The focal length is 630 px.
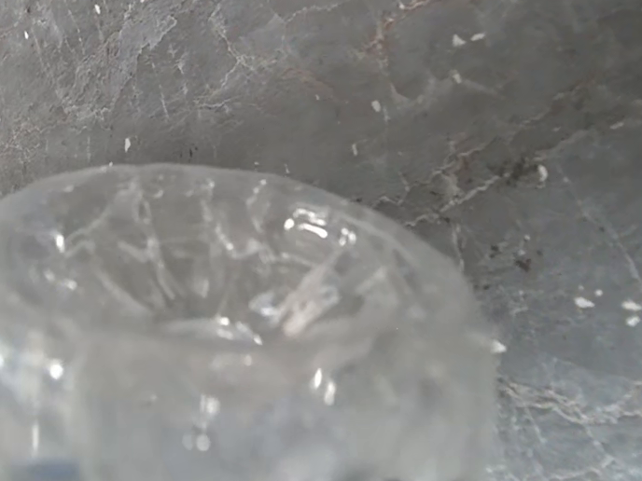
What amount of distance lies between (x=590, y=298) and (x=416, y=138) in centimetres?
6.2

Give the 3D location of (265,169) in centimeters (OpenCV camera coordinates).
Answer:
(-2.4, -2.6, 24.2)

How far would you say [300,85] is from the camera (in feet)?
0.750

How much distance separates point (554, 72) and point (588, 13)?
0.016 m

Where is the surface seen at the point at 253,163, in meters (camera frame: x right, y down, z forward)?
(-0.029, -0.029, 0.246)

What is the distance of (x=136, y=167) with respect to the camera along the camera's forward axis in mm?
285

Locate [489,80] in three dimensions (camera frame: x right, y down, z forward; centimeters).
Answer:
(4.6, -4.5, 19.2)

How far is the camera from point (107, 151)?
297mm

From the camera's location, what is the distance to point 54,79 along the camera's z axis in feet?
1.046

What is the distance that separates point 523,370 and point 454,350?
0.019m

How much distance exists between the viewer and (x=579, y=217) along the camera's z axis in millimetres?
185

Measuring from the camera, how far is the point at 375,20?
0.209 meters

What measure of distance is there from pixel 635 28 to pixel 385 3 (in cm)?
7.0

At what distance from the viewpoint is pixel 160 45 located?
269mm

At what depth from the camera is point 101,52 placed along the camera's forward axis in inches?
11.56

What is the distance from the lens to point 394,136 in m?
0.211
